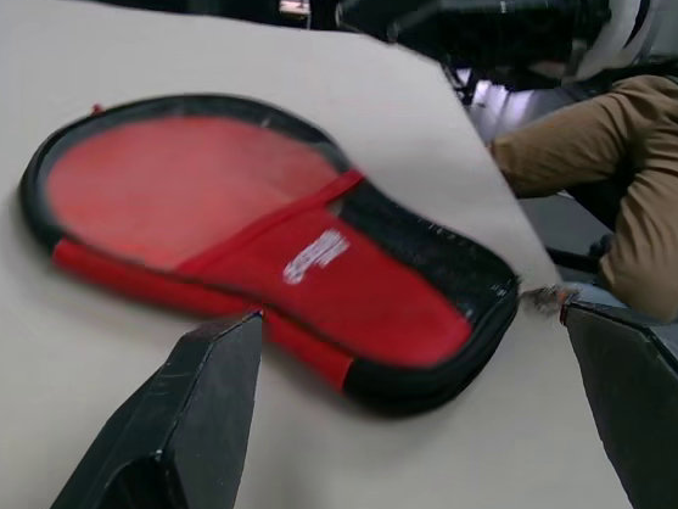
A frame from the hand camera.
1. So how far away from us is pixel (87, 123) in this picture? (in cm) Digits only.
25.6
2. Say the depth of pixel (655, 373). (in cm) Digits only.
6.9
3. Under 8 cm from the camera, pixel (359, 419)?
No
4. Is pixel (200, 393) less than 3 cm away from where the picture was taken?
No
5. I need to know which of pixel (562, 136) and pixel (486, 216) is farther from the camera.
pixel (562, 136)
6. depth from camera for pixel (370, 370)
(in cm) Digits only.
16.1
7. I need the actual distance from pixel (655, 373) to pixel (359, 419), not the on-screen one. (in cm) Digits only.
10.3
